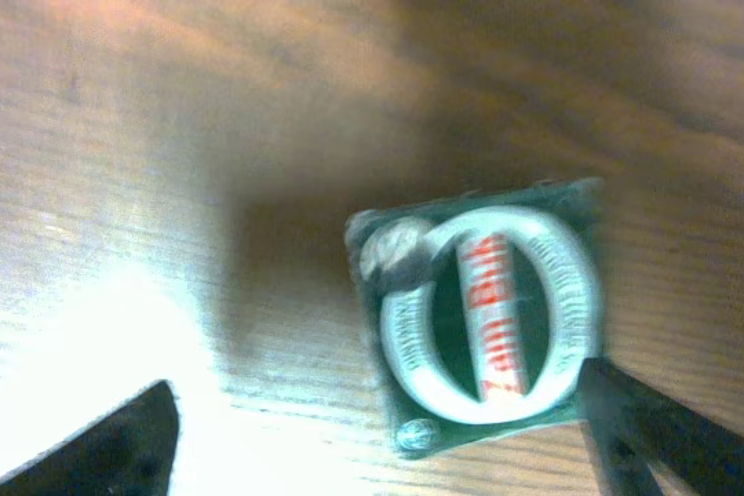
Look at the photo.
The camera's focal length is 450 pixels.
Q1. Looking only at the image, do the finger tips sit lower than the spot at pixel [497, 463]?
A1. No.

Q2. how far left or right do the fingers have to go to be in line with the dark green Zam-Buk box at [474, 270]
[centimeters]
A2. Probably 2.7 centimeters right.

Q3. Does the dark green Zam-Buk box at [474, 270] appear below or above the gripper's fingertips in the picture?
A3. In the picture, the dark green Zam-Buk box at [474, 270] is above the gripper's fingertips.

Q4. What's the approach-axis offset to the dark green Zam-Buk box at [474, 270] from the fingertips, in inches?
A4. Around 1.2 inches forward.

